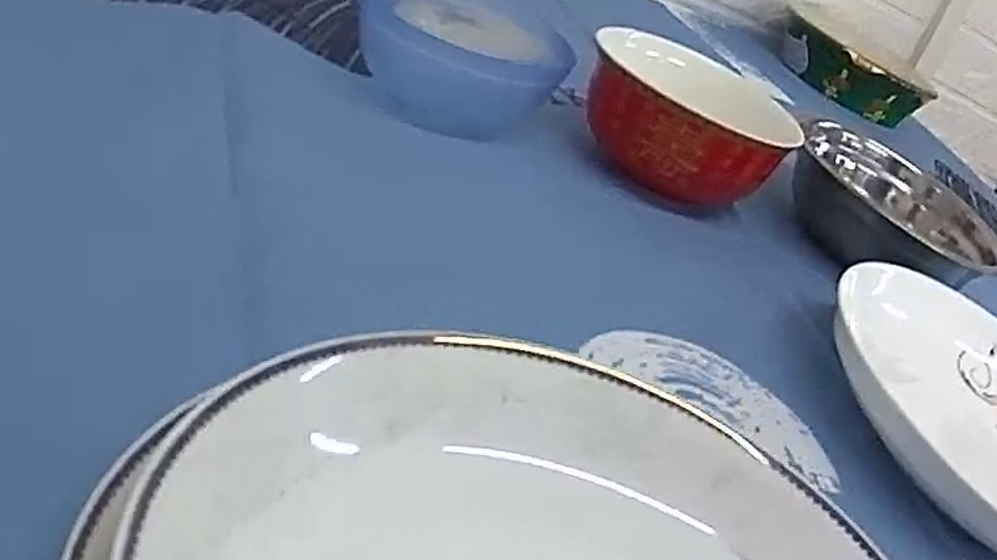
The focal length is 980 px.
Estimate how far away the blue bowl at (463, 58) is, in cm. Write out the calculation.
Physical size: about 8.8 cm
Edges: (360, 9), (541, 107)
Size in the image = sqrt((541 - 360)^2 + (107 - 9)^2) = 206 px
Depth = focal length * physical size / size in the image = 980 * 8.8 / 206 = 41.9 cm
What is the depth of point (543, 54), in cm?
42.7
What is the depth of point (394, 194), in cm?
35.7
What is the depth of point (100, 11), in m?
0.411
